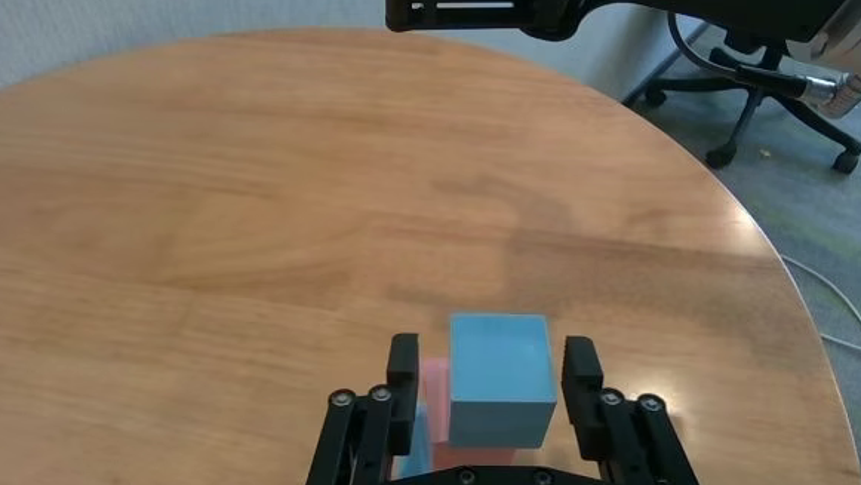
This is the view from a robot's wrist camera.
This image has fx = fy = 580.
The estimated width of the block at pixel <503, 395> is 3 cm.
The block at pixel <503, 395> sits 16 cm from the camera.
